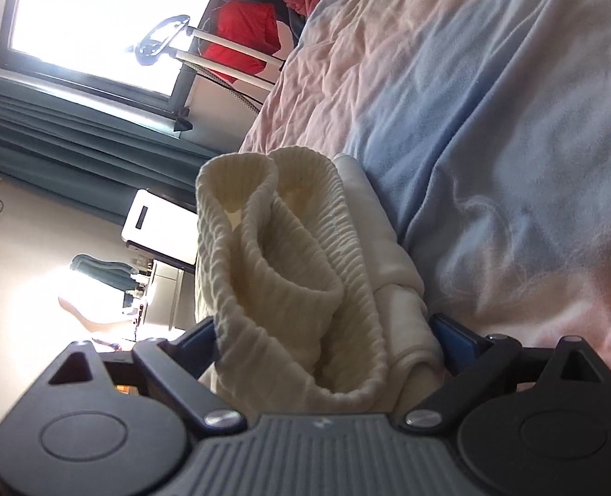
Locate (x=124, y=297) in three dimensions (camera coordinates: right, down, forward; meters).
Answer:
(-1.039, 0.290, 1.770)

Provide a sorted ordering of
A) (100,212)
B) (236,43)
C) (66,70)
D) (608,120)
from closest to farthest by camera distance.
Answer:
(608,120) < (236,43) < (66,70) < (100,212)

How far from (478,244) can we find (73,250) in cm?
222.5

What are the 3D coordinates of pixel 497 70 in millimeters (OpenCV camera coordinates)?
(106, -99, 152)

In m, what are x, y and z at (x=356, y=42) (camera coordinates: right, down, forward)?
(0.059, -0.247, 0.358)

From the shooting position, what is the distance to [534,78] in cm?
13.2

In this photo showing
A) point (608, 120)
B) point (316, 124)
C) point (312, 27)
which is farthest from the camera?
point (312, 27)

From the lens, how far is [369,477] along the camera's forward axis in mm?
43

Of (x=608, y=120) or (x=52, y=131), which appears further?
(x=52, y=131)

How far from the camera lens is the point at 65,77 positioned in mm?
1484

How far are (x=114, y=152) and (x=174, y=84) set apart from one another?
516mm

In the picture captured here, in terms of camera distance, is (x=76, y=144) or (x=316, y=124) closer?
(x=316, y=124)

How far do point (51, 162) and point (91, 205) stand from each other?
41.3 centimetres

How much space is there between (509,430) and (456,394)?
0.018 meters

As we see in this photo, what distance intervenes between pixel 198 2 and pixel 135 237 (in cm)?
117.2

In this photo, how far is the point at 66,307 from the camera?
1.529m

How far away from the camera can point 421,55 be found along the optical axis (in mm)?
236

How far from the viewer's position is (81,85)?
1535 mm

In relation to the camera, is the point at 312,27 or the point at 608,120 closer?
the point at 608,120

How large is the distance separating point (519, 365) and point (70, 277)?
2.095 meters

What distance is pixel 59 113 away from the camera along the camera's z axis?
149.0cm

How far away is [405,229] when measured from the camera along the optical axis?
20.6cm

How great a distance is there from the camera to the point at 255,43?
3.795ft
